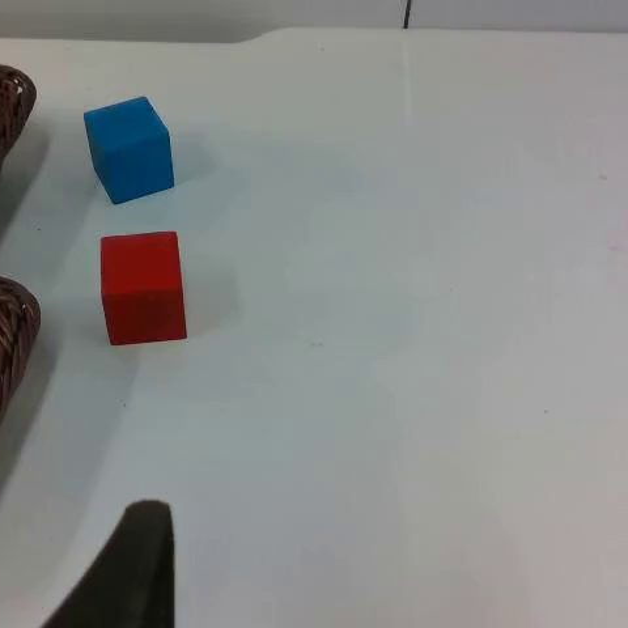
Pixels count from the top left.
Is the width of the red cube @ (140, 264) over 10 centimetres?
No

Toward the blue cube @ (128, 140) in the image: is the red cube @ (140, 264) moved up or down?
up

Keeping the camera still, which direction would the red cube @ (140, 264) have to move to be centred left-to-right in the image? Answer left or right.
right

Is the blue cube @ (128, 140) wider than 3 centimetres in width?
Yes

